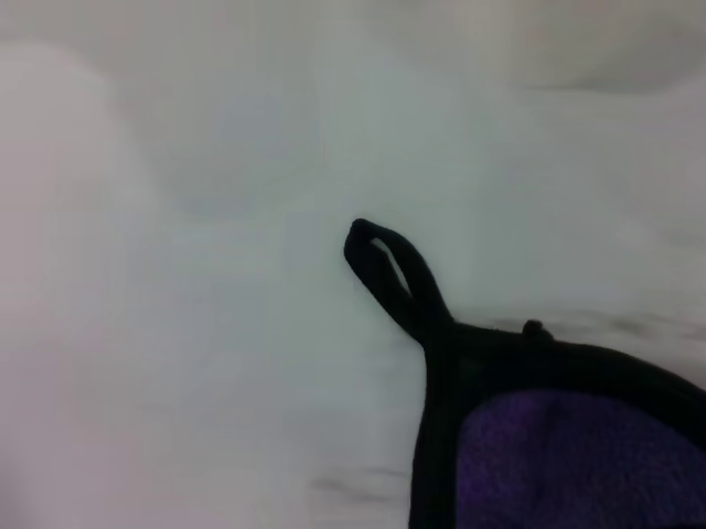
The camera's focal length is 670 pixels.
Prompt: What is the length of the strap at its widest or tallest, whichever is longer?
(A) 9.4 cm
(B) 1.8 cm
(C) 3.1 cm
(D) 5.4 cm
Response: D

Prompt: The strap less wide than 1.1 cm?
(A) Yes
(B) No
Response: B

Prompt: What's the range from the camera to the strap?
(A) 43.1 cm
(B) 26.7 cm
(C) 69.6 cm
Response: B

